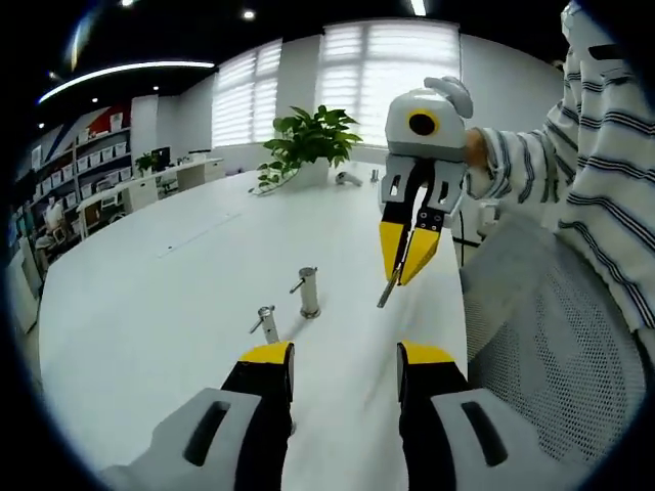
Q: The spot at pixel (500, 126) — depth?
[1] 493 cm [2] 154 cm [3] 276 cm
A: [2]
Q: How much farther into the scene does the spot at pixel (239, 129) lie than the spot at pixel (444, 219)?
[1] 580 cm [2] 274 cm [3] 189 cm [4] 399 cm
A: [2]
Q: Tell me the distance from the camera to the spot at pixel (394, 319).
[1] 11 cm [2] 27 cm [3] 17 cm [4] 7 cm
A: [2]
